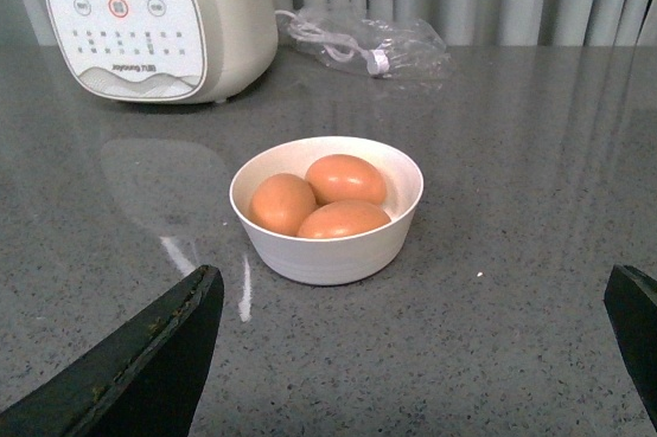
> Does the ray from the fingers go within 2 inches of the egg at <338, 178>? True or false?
False
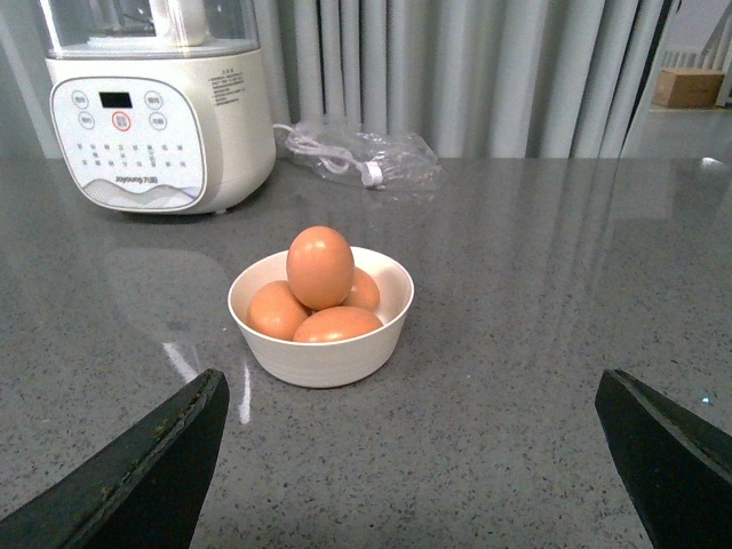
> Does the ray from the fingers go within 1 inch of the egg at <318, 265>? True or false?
False
